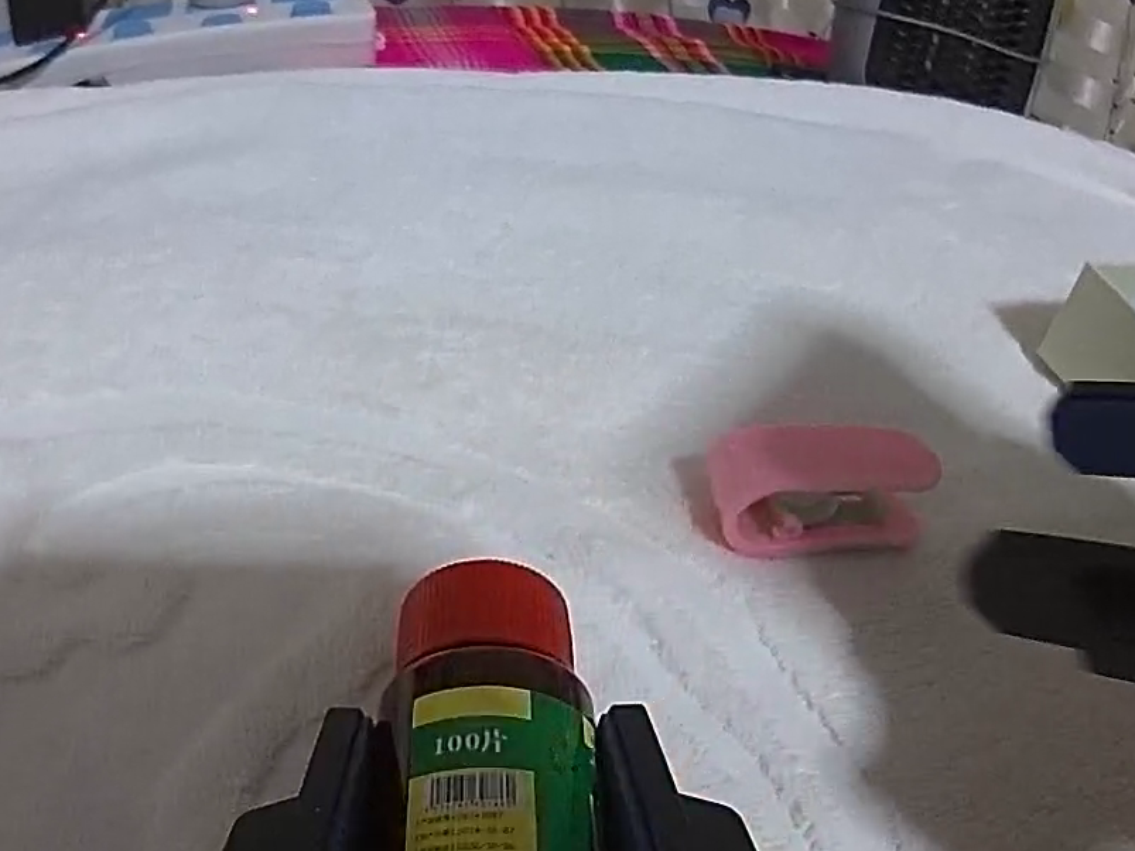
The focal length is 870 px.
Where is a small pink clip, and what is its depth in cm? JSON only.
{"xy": [814, 489], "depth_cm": 15.8}
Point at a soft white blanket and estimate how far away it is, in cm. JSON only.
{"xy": [228, 341], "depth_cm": 19.3}
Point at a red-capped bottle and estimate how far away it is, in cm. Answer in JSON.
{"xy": [489, 779], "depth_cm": 9.4}
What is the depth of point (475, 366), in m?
0.196
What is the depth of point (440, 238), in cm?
22.9
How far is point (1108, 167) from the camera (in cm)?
34.1
